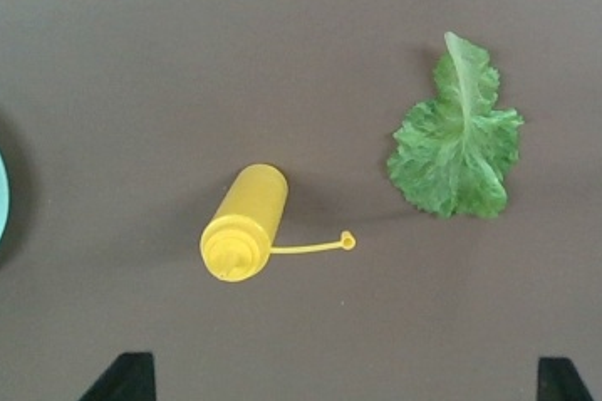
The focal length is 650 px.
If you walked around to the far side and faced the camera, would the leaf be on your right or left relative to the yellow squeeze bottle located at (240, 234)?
left

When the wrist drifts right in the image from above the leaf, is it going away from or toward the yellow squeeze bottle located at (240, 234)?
away from

